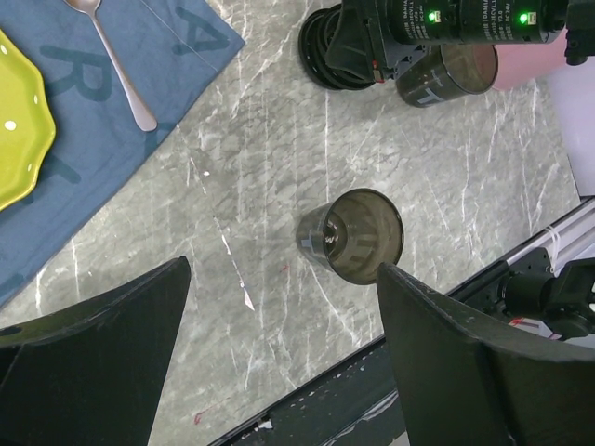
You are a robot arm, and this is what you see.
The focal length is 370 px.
Need depth of the point at (152, 384) from the camera. Answer in centimetres. Answer: ~11 centimeters
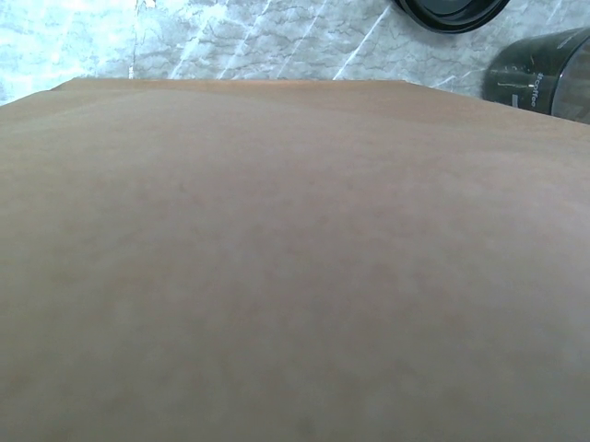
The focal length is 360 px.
Need depth of the point at (143, 66) from the camera. Answer in centimetres. Answer: ~26 centimeters
